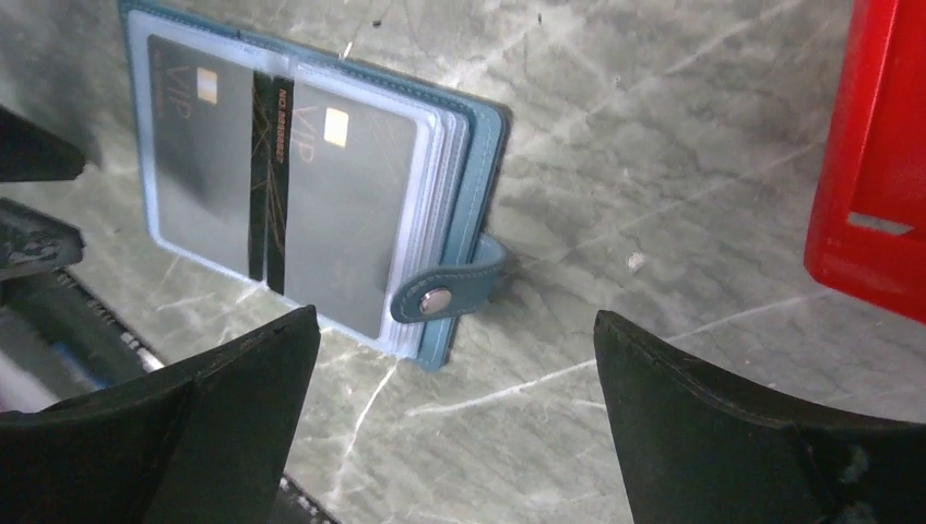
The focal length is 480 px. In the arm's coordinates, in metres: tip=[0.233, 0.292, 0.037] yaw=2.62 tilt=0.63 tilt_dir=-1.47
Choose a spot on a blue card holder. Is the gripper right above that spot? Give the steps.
Blue card holder: pixel (444, 292)
Going straight down, the gripper lands at: (453, 319)
Gap right in the picture ≈ 0.003 m
Gap up in the picture ≈ 0.015 m
Picture right, in the arm's axes = (cos(yaw), sin(yaw)) = (cos(2.62), sin(2.62)) = (-0.867, 0.498)
Picture up, in the arm's axes = (-sin(yaw), cos(yaw)) = (-0.498, -0.867)
Move = gap right × picture right + gap up × picture up = 0.003 × (-0.867, 0.498) + 0.015 × (-0.498, -0.867) = (-0.010, -0.012) m
New position = tip + move = (0.233, 0.292) + (-0.010, -0.012) = (0.223, 0.280) m
Distance to move = √((-0.010)² + (-0.012)²) = 0.016 m
Lined up (within 0.02 m)? 0.016 < 0.02, so yes
